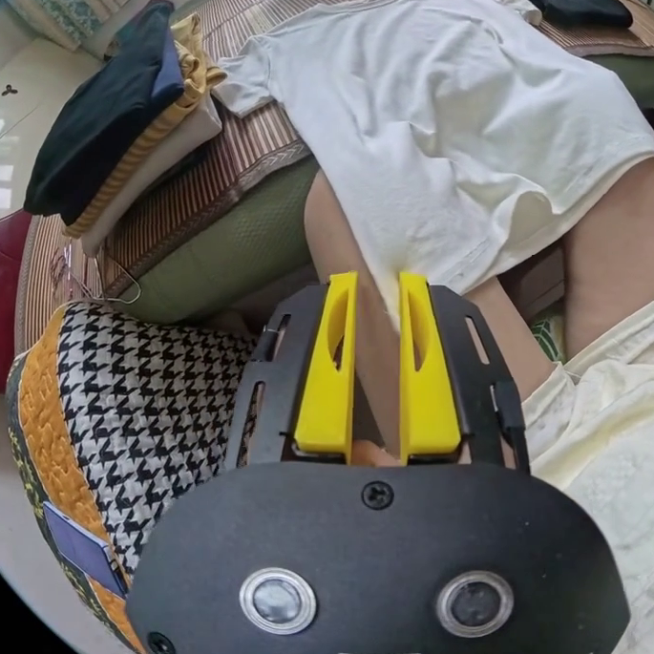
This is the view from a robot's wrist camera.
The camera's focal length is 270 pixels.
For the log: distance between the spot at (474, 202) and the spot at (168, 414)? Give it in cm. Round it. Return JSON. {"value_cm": 55}
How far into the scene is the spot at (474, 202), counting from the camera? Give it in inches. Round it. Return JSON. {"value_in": 9}
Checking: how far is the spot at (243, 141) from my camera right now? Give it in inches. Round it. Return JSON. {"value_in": 15}
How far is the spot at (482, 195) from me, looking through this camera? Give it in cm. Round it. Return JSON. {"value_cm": 23}
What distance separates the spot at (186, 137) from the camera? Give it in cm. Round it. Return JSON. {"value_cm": 34}
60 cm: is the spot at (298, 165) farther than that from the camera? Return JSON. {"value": false}
